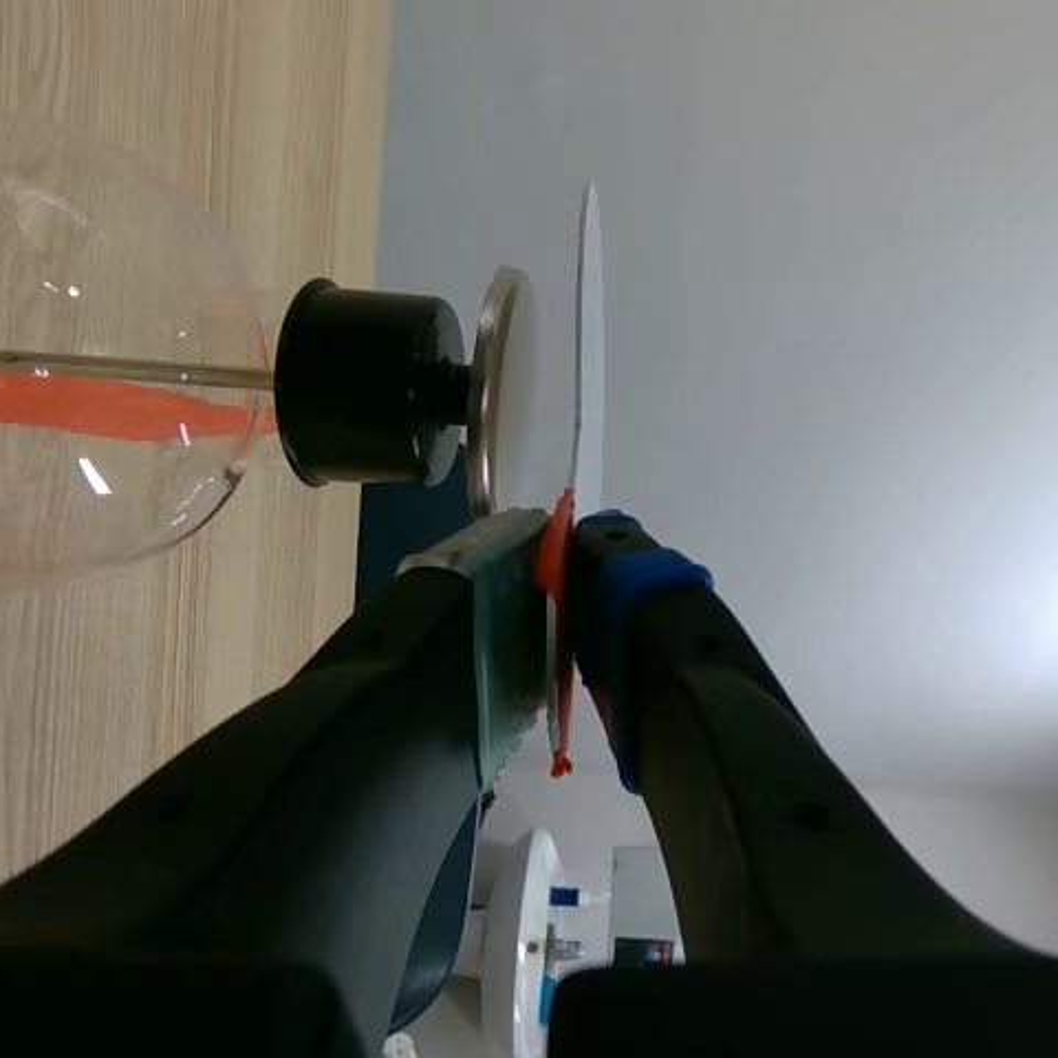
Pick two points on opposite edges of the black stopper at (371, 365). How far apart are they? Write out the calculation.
Actual size ≈ 3.5 cm
Edge pixels: (371, 292), (371, 481)
Apparent size = 481 - 292 = 189 px
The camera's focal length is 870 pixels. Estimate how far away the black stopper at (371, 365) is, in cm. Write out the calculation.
Depth = focal length × actual size / apparent size = 870 × 3.5 / 189 = 16.1 cm
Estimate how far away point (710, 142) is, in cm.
102.3
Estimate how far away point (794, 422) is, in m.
1.411
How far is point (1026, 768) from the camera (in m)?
2.490
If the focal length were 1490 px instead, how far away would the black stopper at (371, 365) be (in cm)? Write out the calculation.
Depth = focal length × actual size / apparent size = 1490 × 3.5 / 189 = 27.6 cm
